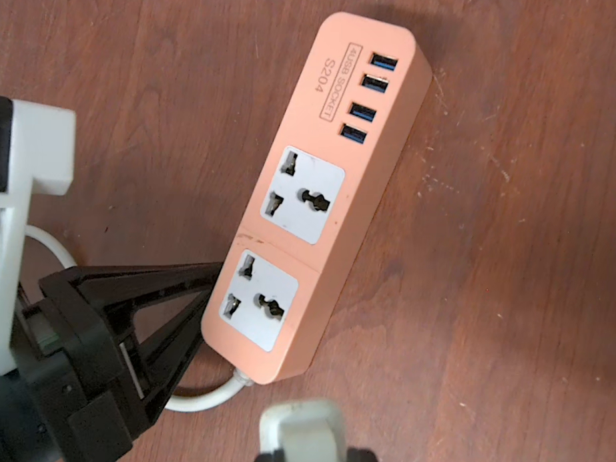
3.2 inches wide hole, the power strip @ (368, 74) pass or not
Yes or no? Yes
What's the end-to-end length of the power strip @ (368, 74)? From one end to the other, the power strip @ (368, 74) is roughly 6.2 inches.
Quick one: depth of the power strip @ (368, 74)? The power strip @ (368, 74) has a depth from the camera of 7.7 inches.
